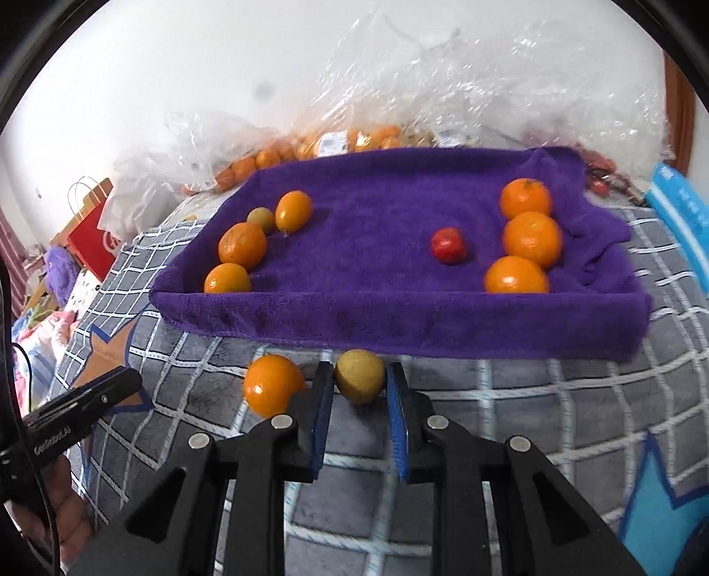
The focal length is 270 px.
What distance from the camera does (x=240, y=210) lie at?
0.817 ft

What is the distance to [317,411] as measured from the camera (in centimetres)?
8.4

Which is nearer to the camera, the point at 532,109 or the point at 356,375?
the point at 356,375

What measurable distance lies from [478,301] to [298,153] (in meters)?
0.38

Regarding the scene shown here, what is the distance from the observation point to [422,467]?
0.06 metres

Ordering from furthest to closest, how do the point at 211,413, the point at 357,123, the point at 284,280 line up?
the point at 357,123 > the point at 284,280 > the point at 211,413

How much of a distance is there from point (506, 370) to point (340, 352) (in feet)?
0.30

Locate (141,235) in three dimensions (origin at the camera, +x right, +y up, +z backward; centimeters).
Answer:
(-35.7, 10.8, -33.1)

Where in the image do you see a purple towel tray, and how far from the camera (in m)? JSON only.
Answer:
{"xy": [399, 324], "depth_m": 0.127}

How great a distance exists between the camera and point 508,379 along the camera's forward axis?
12.1cm

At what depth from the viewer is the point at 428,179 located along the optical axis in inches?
10.01

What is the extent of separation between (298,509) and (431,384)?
89 mm

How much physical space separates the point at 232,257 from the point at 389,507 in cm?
19.4

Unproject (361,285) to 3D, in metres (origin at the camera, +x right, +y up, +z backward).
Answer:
(0.001, 0.010, -0.176)

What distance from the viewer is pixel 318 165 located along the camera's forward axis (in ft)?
0.89

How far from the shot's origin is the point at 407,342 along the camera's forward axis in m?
0.13

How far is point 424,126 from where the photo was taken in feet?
0.93

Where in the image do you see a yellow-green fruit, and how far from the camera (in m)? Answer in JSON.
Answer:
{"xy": [359, 381], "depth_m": 0.111}

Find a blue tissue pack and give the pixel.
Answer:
[683, 195]

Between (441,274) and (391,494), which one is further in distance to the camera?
(441,274)
